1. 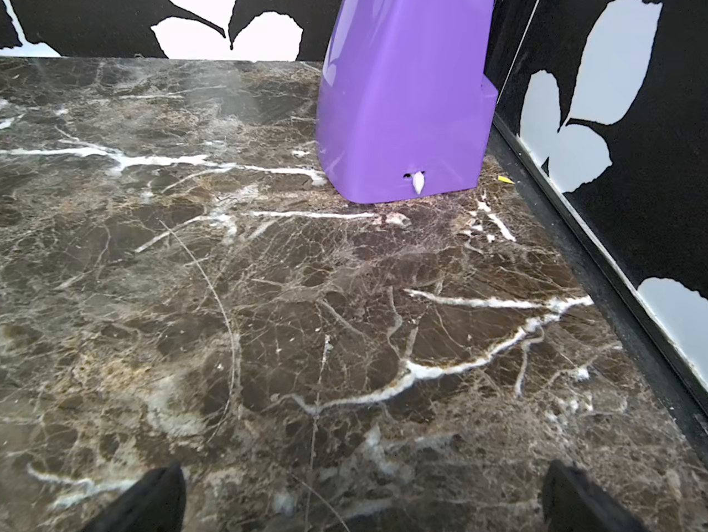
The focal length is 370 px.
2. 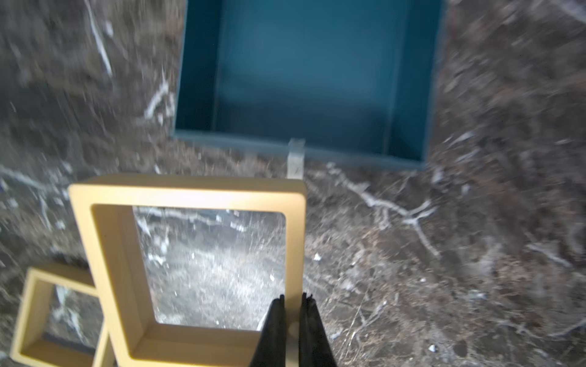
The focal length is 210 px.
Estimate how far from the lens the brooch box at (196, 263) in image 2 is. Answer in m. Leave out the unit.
0.214
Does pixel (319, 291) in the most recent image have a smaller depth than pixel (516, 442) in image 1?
No
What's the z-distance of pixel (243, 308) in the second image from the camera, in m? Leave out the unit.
0.214
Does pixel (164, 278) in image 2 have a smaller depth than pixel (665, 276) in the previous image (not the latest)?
Yes
